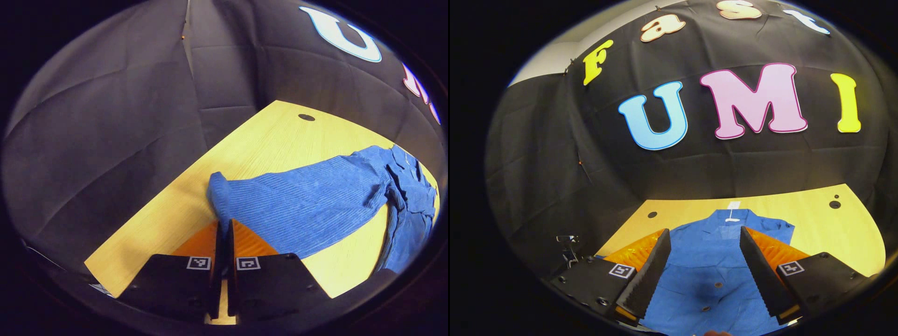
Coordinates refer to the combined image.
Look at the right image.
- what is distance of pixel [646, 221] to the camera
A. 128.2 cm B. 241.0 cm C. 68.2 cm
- C
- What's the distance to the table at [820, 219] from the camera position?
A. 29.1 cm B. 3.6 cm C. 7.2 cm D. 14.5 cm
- A
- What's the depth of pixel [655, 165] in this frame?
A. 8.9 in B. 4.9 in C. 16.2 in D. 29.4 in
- D
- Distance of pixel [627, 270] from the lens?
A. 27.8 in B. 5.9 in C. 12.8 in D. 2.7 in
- D
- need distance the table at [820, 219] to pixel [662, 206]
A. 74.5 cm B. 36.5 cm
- A
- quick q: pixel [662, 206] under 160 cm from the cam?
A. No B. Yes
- B
